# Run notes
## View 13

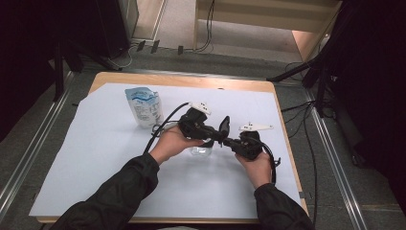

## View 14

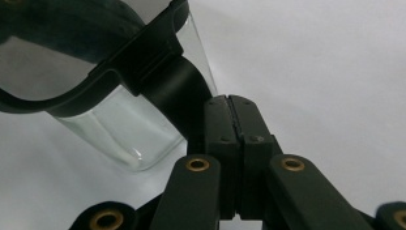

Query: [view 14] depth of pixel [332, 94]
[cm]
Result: 15.6cm
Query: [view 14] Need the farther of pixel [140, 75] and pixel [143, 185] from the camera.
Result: pixel [143, 185]
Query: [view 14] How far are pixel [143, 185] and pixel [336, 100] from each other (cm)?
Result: 11.6cm
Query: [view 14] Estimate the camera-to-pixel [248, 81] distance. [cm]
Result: 17.4cm
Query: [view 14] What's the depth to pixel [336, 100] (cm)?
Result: 15.4cm
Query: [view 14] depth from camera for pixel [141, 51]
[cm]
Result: 8.1cm
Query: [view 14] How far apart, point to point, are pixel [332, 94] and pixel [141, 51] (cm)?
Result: 11.7cm
